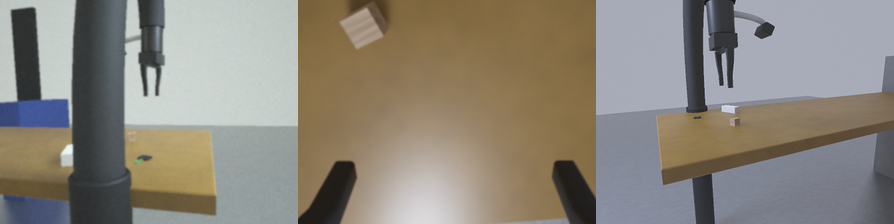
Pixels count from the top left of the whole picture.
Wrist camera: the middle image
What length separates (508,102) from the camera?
27.6cm

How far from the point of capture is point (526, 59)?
25.8 centimetres

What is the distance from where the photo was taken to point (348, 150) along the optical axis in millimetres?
304

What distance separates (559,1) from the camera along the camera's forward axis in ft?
0.774
